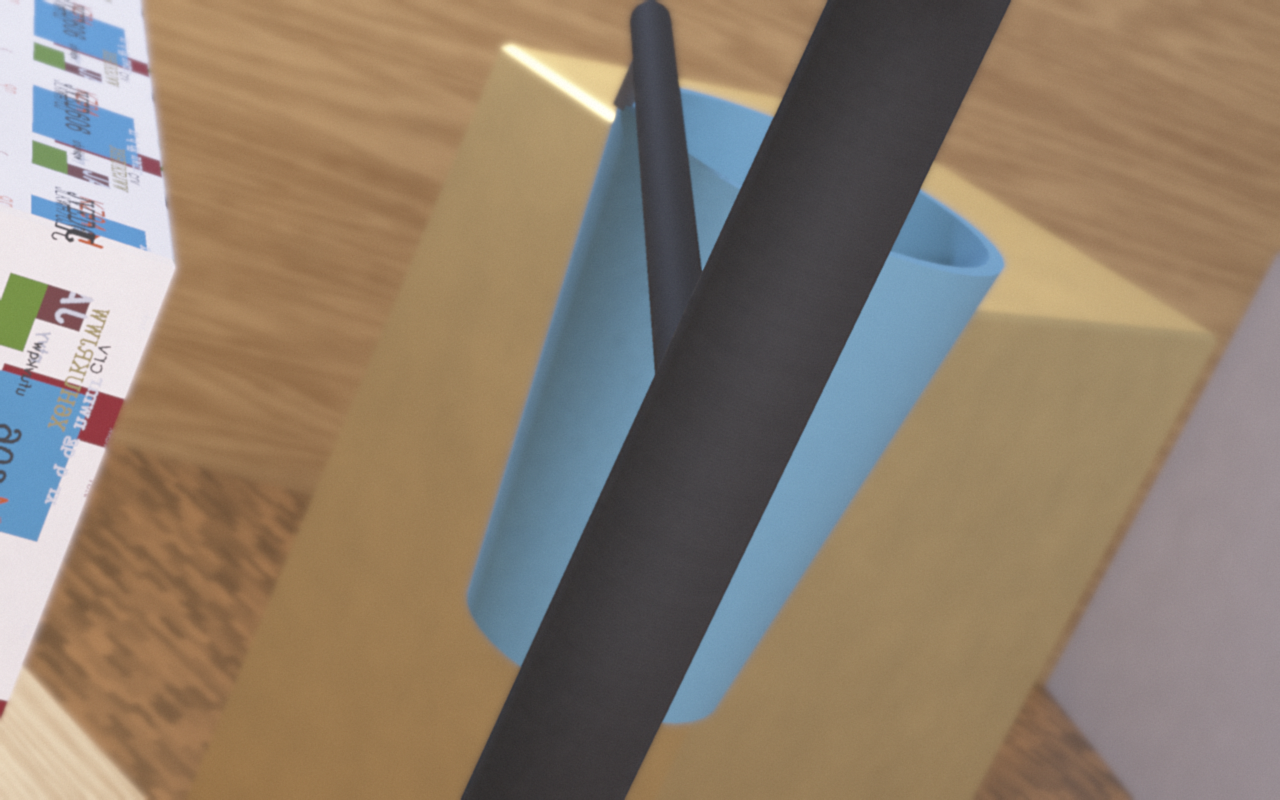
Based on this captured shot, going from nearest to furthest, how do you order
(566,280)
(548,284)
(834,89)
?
(834,89) < (566,280) < (548,284)

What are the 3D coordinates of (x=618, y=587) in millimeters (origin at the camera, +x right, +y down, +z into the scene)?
(-2, 21, 281)

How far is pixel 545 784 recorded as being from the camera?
0.29m

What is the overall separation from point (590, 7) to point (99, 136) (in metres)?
2.90

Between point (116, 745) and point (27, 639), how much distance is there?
2.34m

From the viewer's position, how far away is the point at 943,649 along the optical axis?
5.368 ft

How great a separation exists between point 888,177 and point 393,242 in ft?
10.15

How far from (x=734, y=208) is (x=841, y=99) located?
0.73 inches

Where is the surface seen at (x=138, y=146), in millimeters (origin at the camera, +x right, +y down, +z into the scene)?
(-81, -41, 406)

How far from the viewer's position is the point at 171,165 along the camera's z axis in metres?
3.20

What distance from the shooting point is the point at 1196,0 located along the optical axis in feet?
11.53

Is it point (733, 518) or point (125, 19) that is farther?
point (125, 19)

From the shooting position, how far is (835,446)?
0.42 meters

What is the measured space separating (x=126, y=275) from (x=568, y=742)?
116 mm

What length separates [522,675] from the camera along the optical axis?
291mm

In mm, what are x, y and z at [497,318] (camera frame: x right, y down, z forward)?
(-90, -51, 1573)

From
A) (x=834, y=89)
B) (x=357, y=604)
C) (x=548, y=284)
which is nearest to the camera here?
(x=834, y=89)

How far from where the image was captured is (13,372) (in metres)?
0.36

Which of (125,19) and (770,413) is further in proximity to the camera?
(125,19)

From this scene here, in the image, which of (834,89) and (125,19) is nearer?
(834,89)

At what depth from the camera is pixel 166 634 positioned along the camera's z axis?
292.5cm

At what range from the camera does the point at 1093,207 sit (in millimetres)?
3615

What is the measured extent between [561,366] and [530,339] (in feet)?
3.71
